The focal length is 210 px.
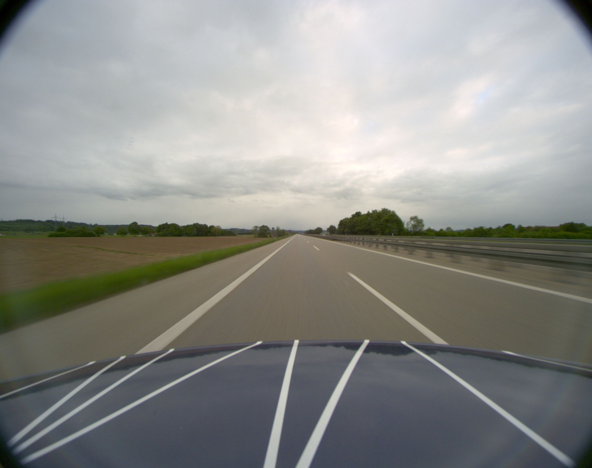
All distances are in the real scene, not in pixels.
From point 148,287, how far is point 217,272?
2.80m

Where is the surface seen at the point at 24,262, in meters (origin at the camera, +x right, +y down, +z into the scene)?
(-32.53, 3.16, 24.76)

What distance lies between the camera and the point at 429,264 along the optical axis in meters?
10.3

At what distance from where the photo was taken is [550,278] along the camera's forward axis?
293 inches

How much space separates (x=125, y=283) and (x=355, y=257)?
11.8 m

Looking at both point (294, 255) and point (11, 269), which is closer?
point (294, 255)

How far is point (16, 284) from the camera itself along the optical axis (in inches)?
577

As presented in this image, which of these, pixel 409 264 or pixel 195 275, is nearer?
pixel 195 275

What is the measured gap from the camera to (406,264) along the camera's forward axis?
1038 cm

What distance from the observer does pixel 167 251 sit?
146 ft

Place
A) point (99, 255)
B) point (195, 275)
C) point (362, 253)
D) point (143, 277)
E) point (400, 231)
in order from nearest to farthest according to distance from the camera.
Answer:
point (143, 277), point (195, 275), point (362, 253), point (99, 255), point (400, 231)

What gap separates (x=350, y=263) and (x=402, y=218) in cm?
5963

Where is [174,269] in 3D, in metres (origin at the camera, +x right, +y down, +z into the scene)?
(-5.33, 1.42, 9.00)

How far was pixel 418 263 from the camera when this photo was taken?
10.6 metres

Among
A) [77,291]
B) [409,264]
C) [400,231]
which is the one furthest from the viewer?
[400,231]

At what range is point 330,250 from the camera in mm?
19815

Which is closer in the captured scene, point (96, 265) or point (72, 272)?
point (72, 272)

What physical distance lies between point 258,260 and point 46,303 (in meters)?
9.45

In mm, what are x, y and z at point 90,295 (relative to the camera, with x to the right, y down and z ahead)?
(-5314, 1507, 5346)

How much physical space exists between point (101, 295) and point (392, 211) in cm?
7654

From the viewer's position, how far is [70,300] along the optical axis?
501 cm

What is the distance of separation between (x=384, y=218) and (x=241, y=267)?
6052 cm

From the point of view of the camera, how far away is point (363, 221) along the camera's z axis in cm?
7983
